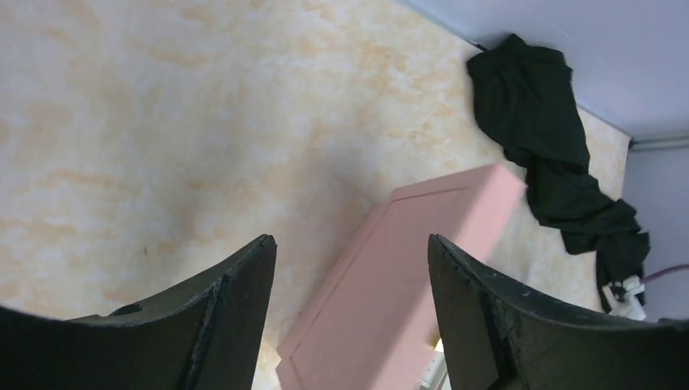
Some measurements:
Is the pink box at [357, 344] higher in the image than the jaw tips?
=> no
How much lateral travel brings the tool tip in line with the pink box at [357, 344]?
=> right: 0.5 centimetres
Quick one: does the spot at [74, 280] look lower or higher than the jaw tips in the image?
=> lower
